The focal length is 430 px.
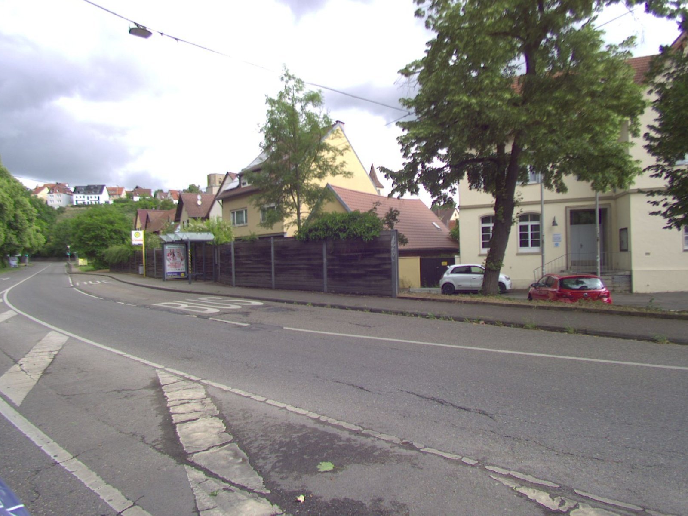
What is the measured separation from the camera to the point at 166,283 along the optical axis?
24404 mm

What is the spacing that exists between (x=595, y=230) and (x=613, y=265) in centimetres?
210

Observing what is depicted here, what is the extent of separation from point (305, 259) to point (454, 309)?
6906mm

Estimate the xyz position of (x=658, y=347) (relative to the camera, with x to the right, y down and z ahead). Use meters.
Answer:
(4.83, 1.34, 6.90)

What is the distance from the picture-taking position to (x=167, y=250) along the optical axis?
1005 inches

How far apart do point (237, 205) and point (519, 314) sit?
30928 millimetres

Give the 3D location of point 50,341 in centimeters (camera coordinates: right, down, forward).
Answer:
(-571, 157, 804)

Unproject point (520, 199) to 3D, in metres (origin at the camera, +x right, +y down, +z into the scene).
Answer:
(5.42, -1.74, 13.55)

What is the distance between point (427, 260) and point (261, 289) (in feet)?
39.0

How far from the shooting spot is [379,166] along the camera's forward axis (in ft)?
50.5

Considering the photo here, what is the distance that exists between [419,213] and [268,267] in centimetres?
2228

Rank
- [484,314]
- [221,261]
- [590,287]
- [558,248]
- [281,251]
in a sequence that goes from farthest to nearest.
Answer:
[558,248] → [221,261] → [281,251] → [590,287] → [484,314]

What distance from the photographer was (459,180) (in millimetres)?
16385

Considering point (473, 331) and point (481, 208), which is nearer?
point (473, 331)

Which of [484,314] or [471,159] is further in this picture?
[471,159]

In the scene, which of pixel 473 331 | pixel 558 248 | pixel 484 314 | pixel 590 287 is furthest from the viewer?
pixel 558 248

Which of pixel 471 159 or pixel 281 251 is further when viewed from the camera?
pixel 281 251

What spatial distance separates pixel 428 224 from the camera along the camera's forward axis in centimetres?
3646

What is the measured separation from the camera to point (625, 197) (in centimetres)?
2139

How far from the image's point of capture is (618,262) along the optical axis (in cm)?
2275

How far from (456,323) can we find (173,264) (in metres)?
20.8

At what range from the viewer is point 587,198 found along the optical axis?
23104 millimetres

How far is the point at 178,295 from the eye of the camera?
18.3m
